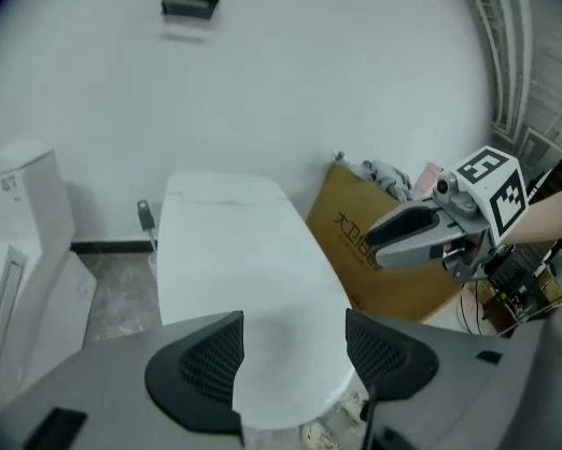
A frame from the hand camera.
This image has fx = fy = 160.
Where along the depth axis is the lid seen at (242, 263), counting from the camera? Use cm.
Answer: About 32.9 centimetres
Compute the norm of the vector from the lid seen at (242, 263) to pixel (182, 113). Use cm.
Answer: About 58.8 centimetres
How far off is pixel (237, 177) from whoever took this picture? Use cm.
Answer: About 60.9 centimetres
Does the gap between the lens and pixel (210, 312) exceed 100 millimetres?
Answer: Yes
